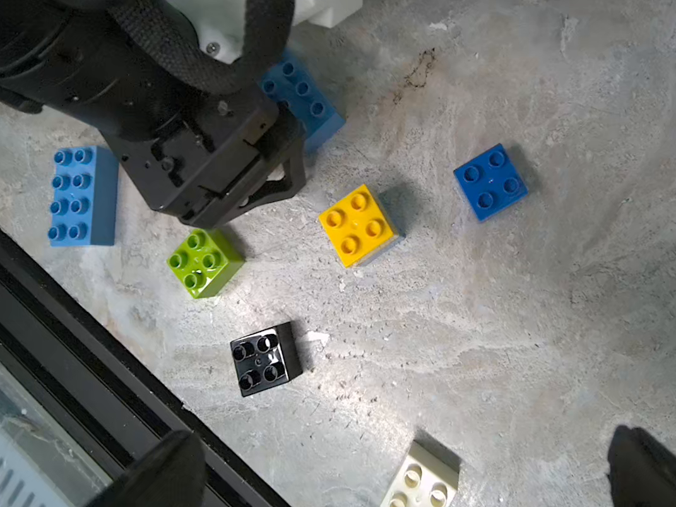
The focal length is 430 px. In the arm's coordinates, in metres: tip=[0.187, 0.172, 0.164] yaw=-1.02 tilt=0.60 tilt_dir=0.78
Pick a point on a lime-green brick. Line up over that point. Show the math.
Lime-green brick: pixel (204, 262)
Spot straight below the gripper: (443, 333)
Error right in the picture ≈ -0.144 m
Error up in the picture ≈ 0.038 m
Picture right, in the arm's axes = (cos(yaw), sin(yaw)) = (cos(-1.02), sin(-1.02)) = (0.523, -0.852)
Picture up, in the arm's axes = (-sin(yaw), cos(yaw)) = (0.852, 0.523)
Move = error right × picture right + error up × picture up = -0.144 × (0.523, -0.852) + 0.038 × (0.852, 0.523) = (-0.043, 0.143) m
New position = tip + move = (0.187, 0.172) + (-0.043, 0.143) = (0.144, 0.315) m
Length of the move = √((-0.043)² + 0.143²) = 0.149 m
Lined up before the move (within 0.02 m)? 0.149 ≥ 0.02, so no
